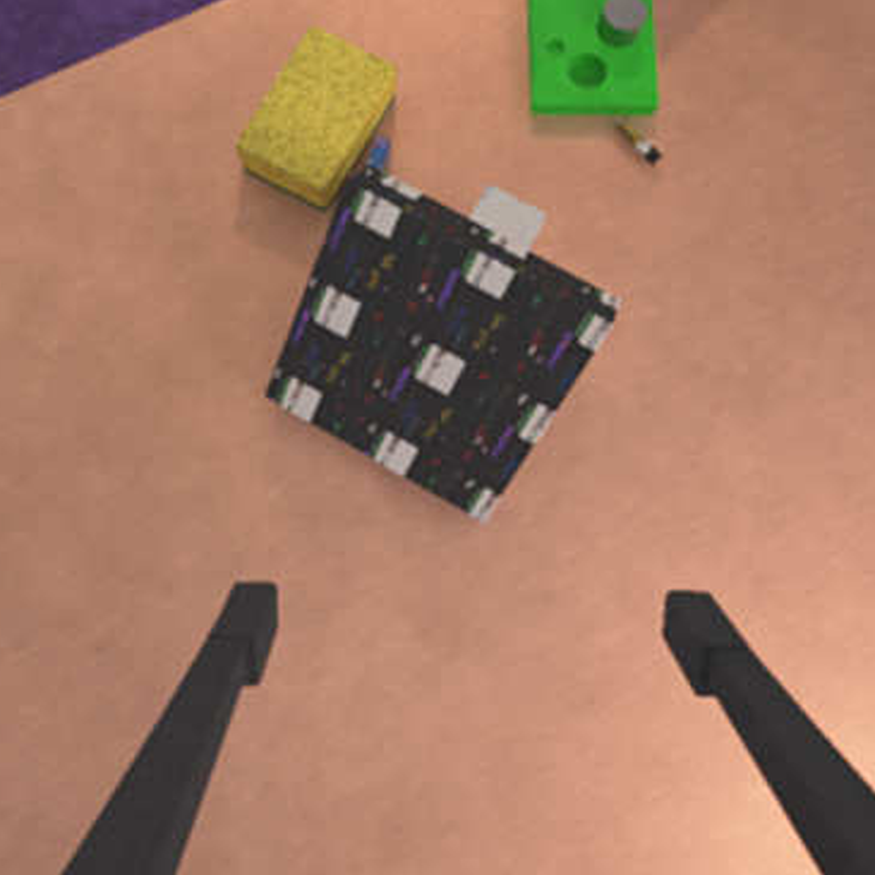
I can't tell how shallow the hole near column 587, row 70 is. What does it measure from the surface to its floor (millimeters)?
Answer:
14
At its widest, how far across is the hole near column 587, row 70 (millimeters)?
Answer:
31
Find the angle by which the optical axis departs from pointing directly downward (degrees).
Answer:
10
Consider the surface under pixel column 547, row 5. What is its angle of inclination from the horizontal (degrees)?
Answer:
0
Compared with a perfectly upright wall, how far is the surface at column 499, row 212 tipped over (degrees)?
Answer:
90
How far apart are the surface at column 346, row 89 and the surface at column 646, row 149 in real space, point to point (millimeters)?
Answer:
230
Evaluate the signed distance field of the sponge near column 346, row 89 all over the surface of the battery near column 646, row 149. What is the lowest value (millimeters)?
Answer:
169
